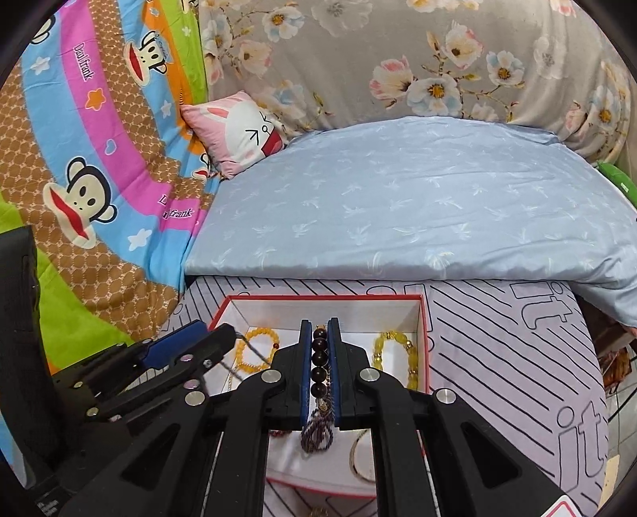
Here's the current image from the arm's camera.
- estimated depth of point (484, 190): 392 millimeters
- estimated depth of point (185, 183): 630 millimeters
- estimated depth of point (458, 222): 338 millimeters
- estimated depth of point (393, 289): 319 millimeters
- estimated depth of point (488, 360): 205 millimeters
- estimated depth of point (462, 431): 47 millimeters
